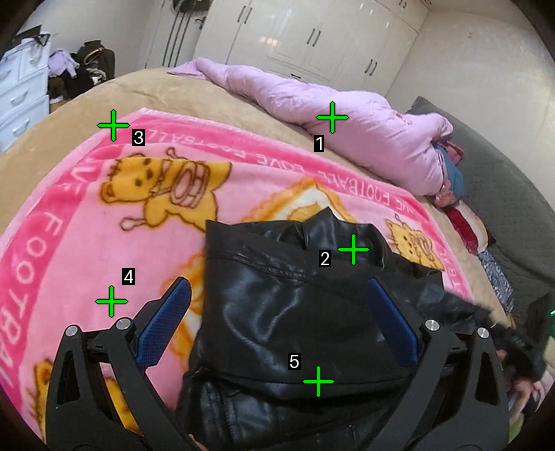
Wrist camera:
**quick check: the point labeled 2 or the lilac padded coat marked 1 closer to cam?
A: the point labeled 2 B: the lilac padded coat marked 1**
A

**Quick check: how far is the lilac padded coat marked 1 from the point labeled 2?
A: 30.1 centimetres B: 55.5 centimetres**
B

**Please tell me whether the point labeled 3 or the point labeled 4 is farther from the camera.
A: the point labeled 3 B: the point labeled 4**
A

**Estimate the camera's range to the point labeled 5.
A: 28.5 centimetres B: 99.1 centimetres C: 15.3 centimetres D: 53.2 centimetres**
C

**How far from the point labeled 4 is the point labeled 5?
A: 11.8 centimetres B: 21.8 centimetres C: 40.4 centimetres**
B

